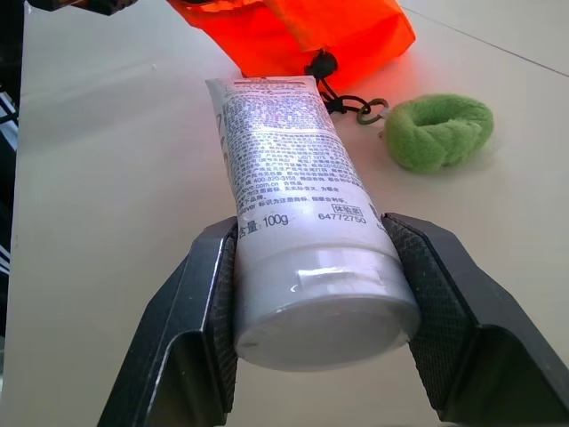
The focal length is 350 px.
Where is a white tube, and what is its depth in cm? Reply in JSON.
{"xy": [324, 302], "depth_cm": 6.4}
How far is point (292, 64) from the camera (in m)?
0.237
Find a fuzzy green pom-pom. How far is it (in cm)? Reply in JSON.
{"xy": [433, 131], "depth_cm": 18.4}
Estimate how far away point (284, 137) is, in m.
0.113
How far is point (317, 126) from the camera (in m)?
0.123
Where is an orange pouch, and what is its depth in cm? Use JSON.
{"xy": [300, 24], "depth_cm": 20.9}
